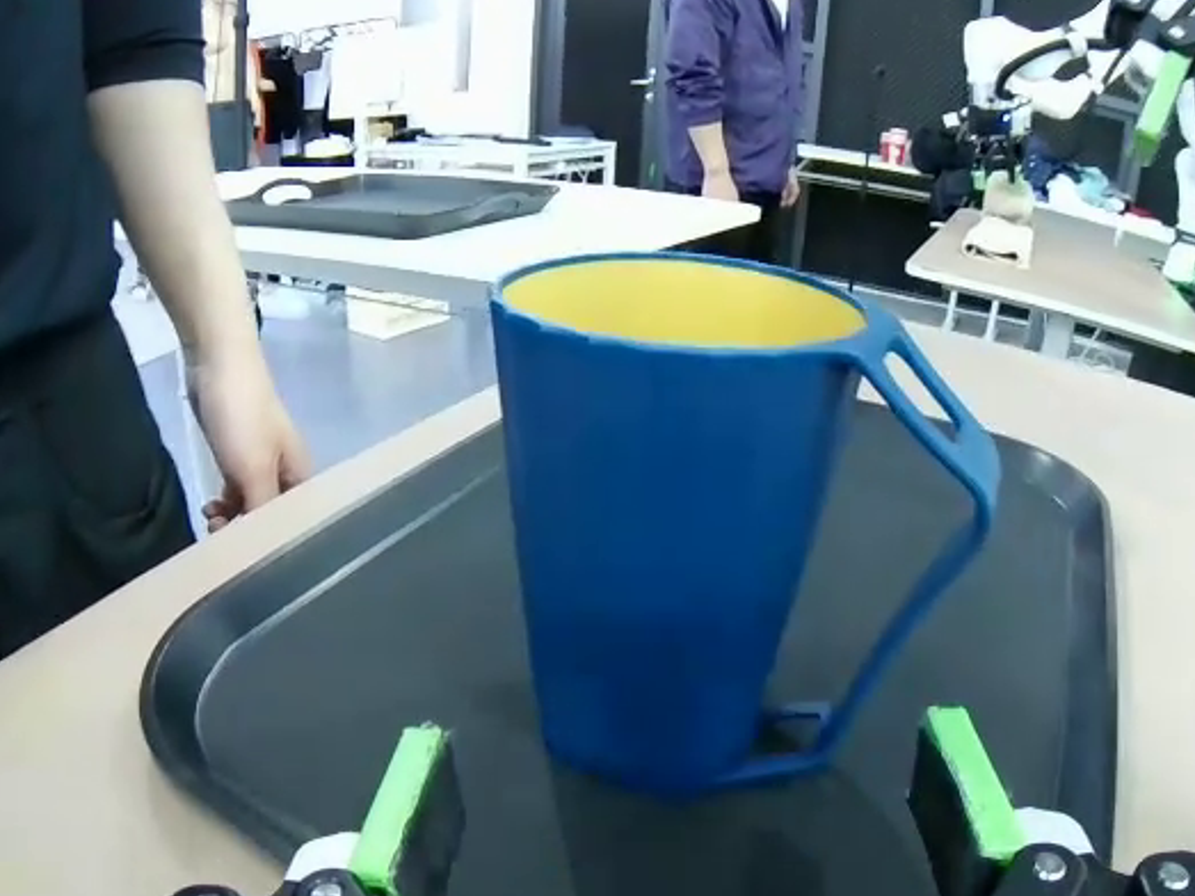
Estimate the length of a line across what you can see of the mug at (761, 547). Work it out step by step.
Physical size ≈ 13.0 cm
Edges: (731, 262), (785, 775)
Size in the image = √((785 − 731)² + (775 − 262)²) = 516 px
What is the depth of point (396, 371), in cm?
289.0
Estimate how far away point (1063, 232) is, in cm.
220.3
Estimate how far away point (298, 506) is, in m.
0.320
